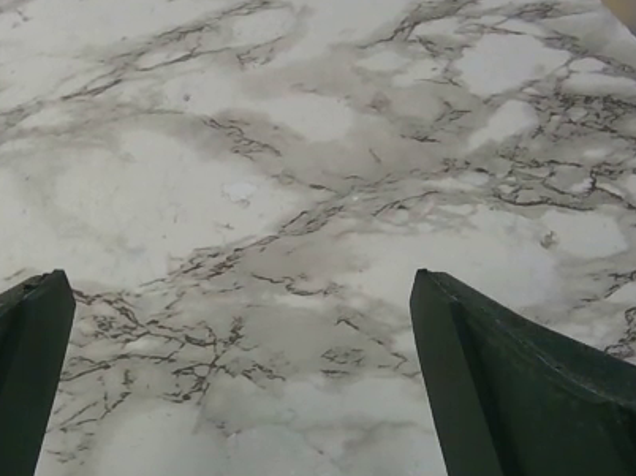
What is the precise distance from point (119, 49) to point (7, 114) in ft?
0.219

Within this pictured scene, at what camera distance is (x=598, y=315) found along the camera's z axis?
234 millimetres

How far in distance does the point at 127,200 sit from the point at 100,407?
90mm

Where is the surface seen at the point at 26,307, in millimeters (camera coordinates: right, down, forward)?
(-59, 14, 121)

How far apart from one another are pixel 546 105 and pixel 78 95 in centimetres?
22.4

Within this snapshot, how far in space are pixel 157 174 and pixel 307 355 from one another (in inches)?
4.17

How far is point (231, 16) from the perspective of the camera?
0.330 m

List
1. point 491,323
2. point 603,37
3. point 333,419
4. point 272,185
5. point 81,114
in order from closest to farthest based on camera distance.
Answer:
1. point 491,323
2. point 333,419
3. point 272,185
4. point 81,114
5. point 603,37

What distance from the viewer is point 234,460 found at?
0.201 meters

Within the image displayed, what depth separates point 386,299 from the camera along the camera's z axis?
0.771ft

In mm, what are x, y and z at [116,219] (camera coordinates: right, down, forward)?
(-84, -8, 253)

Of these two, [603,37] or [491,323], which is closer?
[491,323]

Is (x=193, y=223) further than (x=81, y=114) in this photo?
No

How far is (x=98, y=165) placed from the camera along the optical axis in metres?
0.269

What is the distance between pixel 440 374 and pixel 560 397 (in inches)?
2.15

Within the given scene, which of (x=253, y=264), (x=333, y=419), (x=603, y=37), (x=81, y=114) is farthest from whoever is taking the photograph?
(x=603, y=37)

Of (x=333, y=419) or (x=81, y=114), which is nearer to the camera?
(x=333, y=419)

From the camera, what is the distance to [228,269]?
240 millimetres

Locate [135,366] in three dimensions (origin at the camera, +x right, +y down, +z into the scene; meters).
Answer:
(-0.065, 0.045, 0.217)

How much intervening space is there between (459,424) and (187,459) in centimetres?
10.9

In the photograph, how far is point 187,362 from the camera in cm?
21.9

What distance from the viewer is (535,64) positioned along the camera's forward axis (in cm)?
31.0

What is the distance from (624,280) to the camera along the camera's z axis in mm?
242
